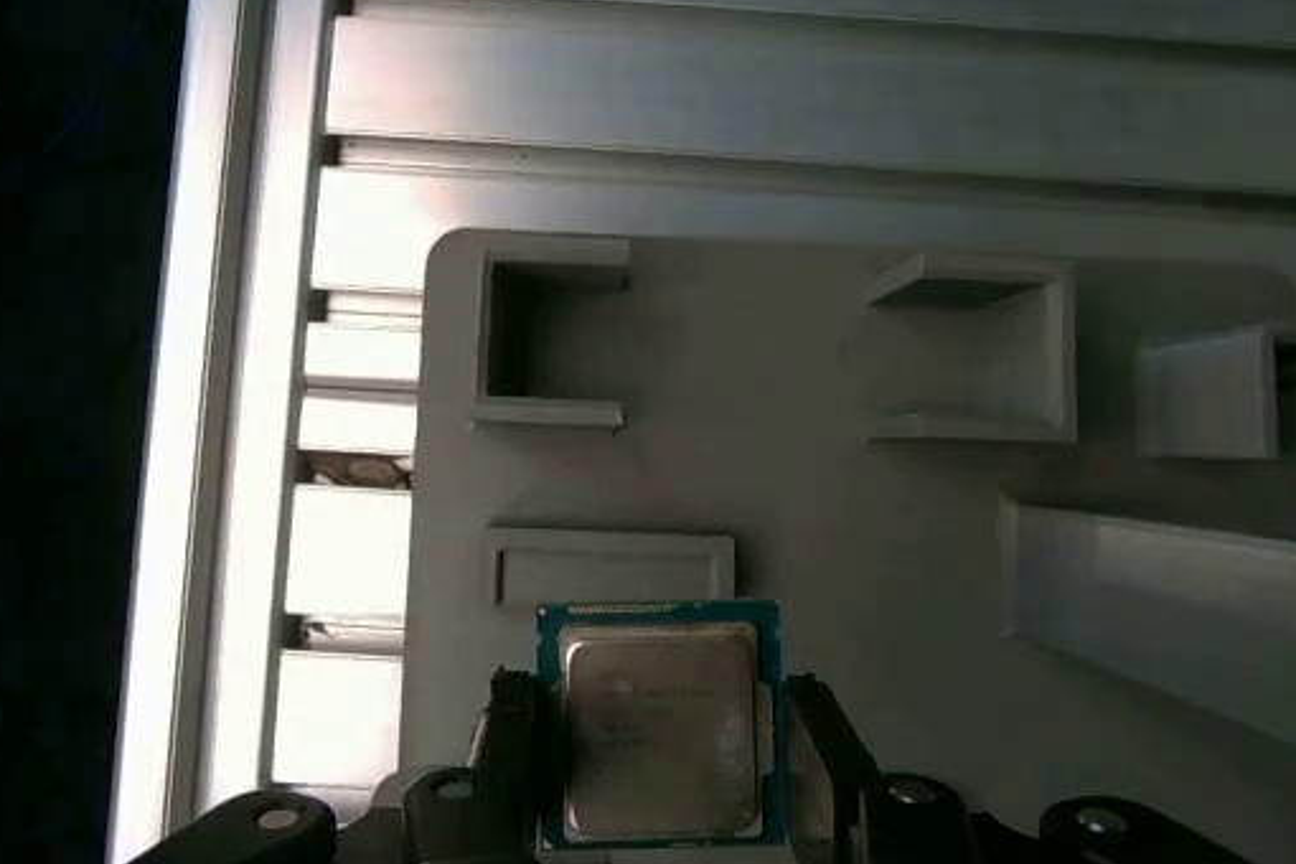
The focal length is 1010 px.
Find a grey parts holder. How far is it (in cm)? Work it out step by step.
Pixel: (1248, 392)
Endpoints: (1266, 457), (1271, 328)
Size in pixels = √((1271 − 1266)² + (457 − 328)²) = 129 px
Actual size ≈ 2.7 cm
Distance = focal length × actual size / size in pixels = 1010 × 2.7 / 129 = 21.1 cm
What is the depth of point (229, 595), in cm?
24.3
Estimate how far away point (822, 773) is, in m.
0.12
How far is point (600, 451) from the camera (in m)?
0.24
